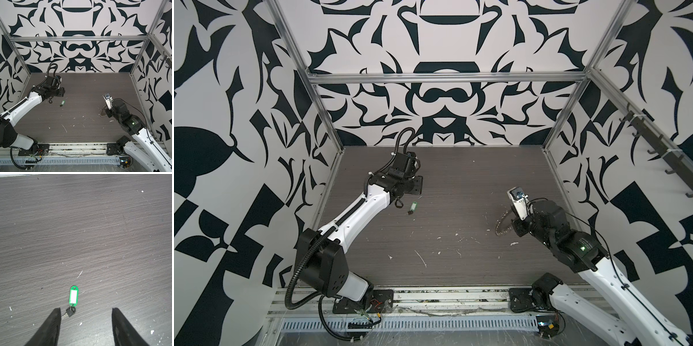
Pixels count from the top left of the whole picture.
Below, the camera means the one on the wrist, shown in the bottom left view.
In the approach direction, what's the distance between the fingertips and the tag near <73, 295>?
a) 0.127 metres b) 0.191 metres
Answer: a
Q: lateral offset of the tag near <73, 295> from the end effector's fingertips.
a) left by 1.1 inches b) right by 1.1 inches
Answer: a
